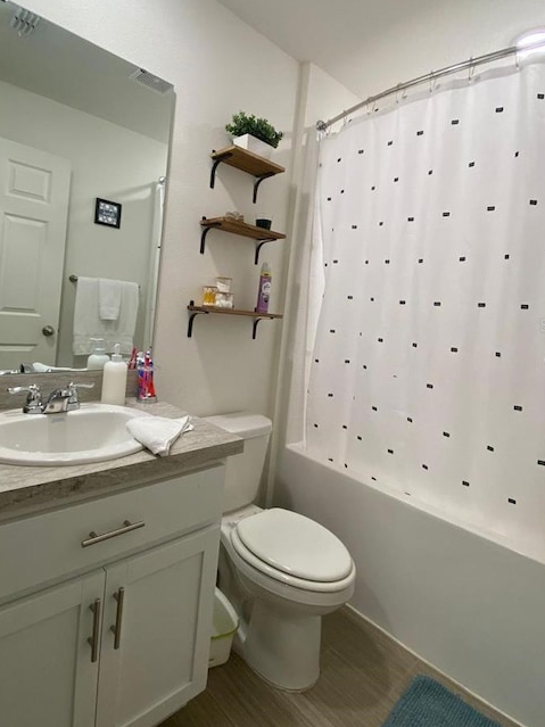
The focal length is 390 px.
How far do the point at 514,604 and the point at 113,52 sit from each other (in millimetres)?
2263

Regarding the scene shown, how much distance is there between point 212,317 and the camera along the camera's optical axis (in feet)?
5.55

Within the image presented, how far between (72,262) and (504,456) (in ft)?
5.28

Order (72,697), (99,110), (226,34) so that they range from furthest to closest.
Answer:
(226,34) > (99,110) > (72,697)

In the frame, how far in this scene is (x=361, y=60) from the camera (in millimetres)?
1760

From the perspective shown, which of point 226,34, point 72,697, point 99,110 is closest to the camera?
point 72,697

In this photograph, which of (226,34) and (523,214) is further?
(226,34)

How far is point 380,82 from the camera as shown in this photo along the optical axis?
1.90 m

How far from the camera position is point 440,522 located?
149 cm

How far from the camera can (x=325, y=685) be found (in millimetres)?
1441

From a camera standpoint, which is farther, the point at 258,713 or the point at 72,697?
the point at 258,713

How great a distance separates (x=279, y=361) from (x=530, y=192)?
4.15ft

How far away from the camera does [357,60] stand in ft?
5.78

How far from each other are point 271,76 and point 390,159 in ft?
2.36

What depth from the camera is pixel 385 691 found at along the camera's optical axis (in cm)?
145

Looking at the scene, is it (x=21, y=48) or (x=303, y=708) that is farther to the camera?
(x=303, y=708)

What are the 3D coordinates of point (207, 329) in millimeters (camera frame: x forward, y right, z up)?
(1690, -293, 164)

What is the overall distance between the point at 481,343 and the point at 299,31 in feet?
5.09

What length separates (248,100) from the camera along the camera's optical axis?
1.62 m

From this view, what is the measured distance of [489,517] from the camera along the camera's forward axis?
1.45 m

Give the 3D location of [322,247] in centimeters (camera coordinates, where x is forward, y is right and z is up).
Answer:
(187, 24, 59)

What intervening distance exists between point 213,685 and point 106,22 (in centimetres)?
226

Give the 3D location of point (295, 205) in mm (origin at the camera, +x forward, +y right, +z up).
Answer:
(1940, 113, 837)
